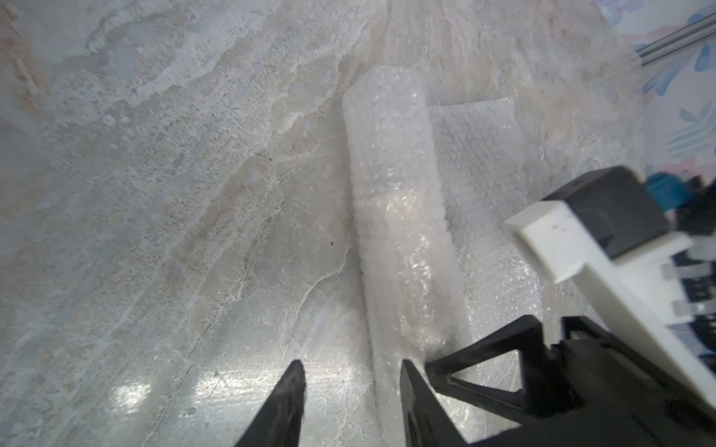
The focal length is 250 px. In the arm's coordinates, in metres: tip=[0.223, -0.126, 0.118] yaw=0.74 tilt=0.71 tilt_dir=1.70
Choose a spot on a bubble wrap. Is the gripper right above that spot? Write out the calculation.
Bubble wrap: at (394, 217)
Going straight down, the gripper lands at: (290, 309)
Error right in the image: about 0.064 m
Error up in the image: about 0.065 m
Image right, in the arm's axes = (cos(yaw), sin(yaw)) = (cos(0.74), sin(0.74)) = (0.738, 0.674)
Image up, in the arm's axes = (-sin(yaw), cos(yaw)) = (-0.674, 0.738)
Move = error right * image right + error up * image up = 0.064 * (0.738, 0.674) + 0.065 * (-0.674, 0.738) = (0.003, 0.091) m
Goal = tip + move = (0.223, -0.126) + (0.003, 0.091) = (0.226, -0.035) m
Distance to move = sqrt(0.003^2 + 0.091^2) = 0.091 m
Lined up (within 0.02 m)? 0.091 >= 0.02, so no
